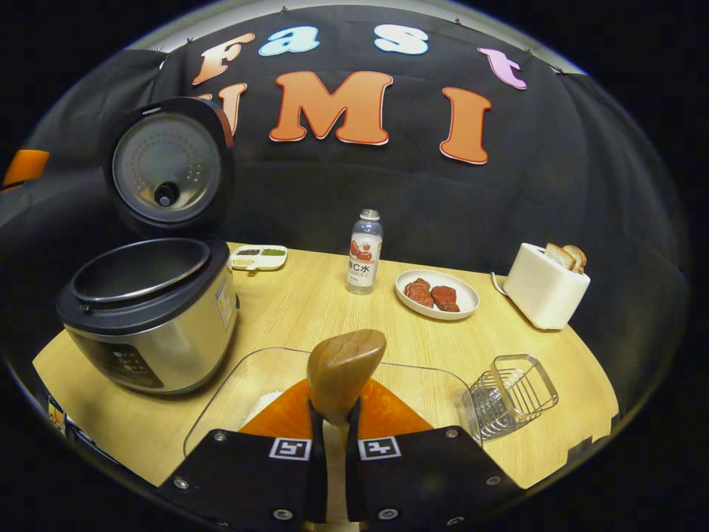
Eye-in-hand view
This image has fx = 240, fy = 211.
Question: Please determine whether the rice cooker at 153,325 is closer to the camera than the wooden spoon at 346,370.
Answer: no

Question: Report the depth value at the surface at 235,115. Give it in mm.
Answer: 541 mm

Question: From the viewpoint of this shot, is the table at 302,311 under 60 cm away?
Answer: yes

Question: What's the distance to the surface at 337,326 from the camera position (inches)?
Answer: 15.3 in

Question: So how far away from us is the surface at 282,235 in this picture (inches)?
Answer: 29.4 in

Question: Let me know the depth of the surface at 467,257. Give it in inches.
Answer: 28.2 in

